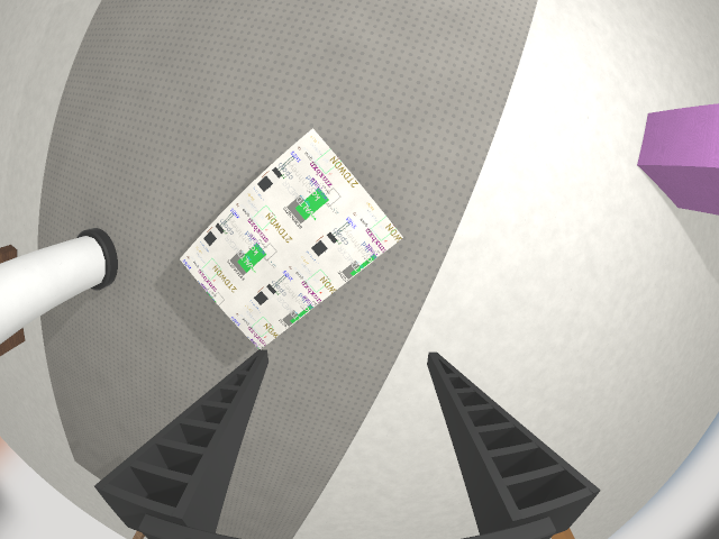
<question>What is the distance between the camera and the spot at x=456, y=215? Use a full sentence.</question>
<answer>Judging by eye, the spot at x=456, y=215 is 13.2 in from the camera.</answer>
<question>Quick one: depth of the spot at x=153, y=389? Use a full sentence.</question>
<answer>The estimated depth of the spot at x=153, y=389 from the camera is 16.0 in.</answer>
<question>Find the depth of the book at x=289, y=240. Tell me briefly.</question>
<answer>The book at x=289, y=240 is at a depth of 12.2 in.</answer>
